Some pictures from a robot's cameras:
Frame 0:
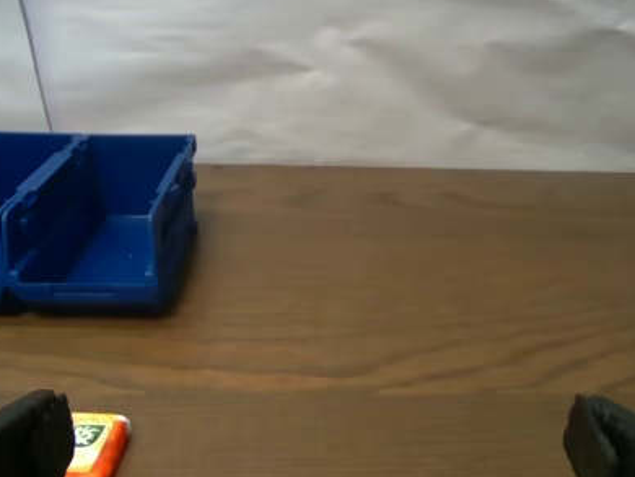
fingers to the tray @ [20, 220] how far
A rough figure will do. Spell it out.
thirty-two centimetres

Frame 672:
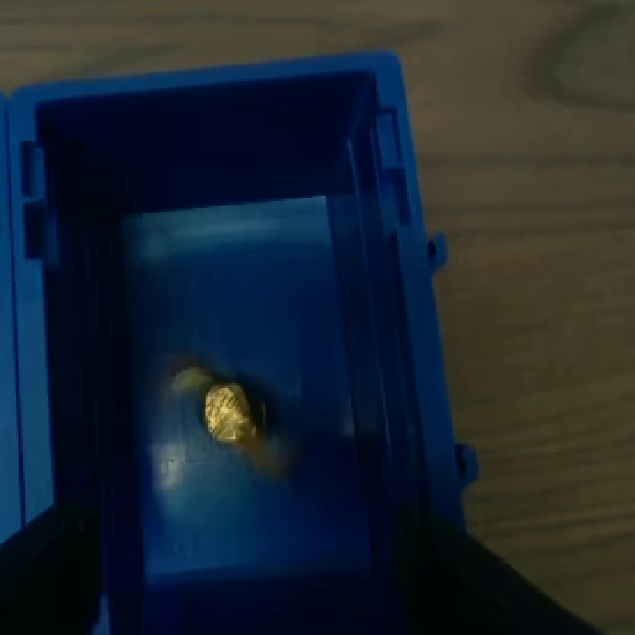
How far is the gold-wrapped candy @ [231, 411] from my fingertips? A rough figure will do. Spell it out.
nine centimetres

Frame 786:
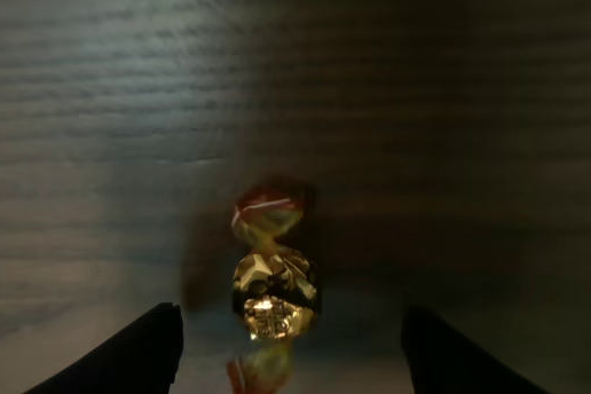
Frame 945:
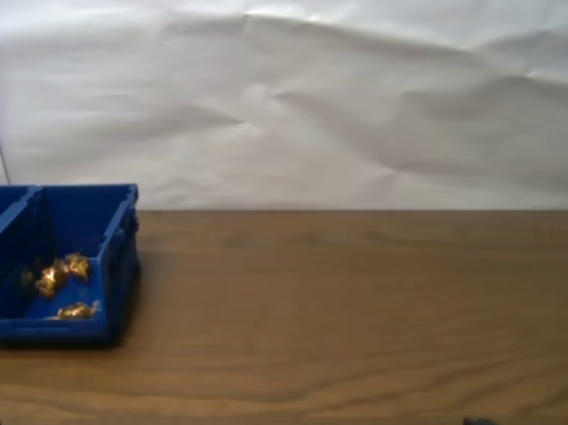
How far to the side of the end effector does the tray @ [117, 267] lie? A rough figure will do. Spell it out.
ten centimetres left

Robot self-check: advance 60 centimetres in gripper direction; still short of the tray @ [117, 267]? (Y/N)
N

